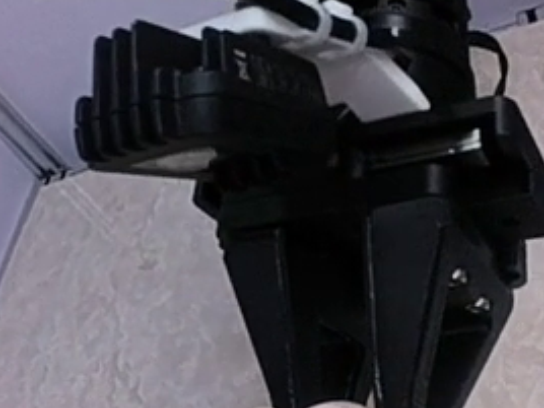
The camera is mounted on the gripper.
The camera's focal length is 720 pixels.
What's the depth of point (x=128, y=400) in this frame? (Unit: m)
The camera is separated from point (x=128, y=400) by 0.568m.
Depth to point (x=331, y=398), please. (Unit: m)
Relative to the camera, point (x=331, y=398) sits at a depth of 0.196m.
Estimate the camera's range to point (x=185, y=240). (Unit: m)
The range from the camera to point (x=185, y=240) is 0.664m.
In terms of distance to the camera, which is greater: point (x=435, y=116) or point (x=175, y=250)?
Ranking point (x=435, y=116) and point (x=175, y=250) by depth, the farther comes out as point (x=175, y=250).
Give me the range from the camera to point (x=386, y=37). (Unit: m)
Point (x=386, y=37) has a depth from the camera of 0.213m.
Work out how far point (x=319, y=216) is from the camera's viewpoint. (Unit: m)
The camera's distance to point (x=319, y=216) comes out to 0.186m.
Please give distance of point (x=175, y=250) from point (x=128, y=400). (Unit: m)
Point (x=175, y=250) and point (x=128, y=400) are 0.153m apart.
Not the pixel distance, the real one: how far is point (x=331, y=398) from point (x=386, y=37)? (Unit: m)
The vector from point (x=331, y=398) to point (x=386, y=37) has a length of 0.109m.
